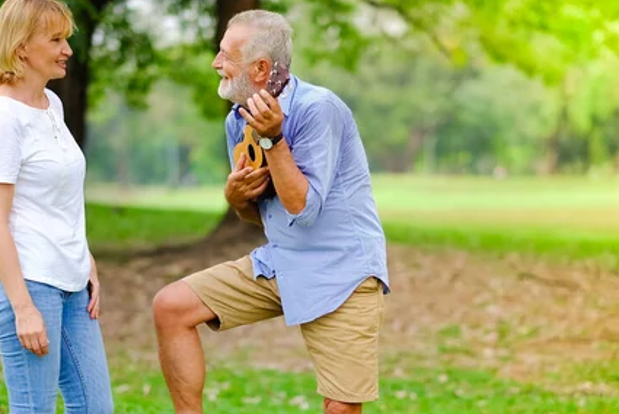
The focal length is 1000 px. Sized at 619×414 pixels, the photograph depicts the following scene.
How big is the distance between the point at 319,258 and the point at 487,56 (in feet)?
48.6

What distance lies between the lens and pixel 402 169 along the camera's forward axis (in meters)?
69.6

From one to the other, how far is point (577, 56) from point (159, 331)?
47.9ft

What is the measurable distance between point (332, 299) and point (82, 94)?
12446 millimetres

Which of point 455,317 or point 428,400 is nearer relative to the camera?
point 428,400

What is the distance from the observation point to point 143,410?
23.4 ft

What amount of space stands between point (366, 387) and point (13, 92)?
1.66 metres

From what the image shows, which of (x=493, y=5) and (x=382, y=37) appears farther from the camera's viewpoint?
(x=382, y=37)

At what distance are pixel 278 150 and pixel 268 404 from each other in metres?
4.77

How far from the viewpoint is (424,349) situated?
10134mm

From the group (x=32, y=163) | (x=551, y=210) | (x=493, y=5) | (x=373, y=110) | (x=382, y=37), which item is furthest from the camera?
(x=373, y=110)

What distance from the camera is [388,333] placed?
35.6 ft

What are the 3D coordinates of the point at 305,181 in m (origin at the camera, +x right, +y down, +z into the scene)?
(-0.02, -0.09, 3.54)

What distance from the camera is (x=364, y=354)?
377 centimetres

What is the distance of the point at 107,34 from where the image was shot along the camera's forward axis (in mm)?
17171

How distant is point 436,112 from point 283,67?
63192 millimetres

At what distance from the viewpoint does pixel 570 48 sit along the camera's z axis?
16.8m

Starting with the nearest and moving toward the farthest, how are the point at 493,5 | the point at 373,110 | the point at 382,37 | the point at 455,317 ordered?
the point at 455,317 → the point at 493,5 → the point at 382,37 → the point at 373,110

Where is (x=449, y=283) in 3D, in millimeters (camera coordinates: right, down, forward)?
(1780, 973, 12657)

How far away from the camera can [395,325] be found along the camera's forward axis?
11.1 meters

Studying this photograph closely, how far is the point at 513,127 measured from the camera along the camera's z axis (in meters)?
63.8

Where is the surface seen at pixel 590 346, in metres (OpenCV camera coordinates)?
(2.82, 1.40, 9.92)

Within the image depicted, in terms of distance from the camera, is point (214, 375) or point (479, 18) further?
point (479, 18)
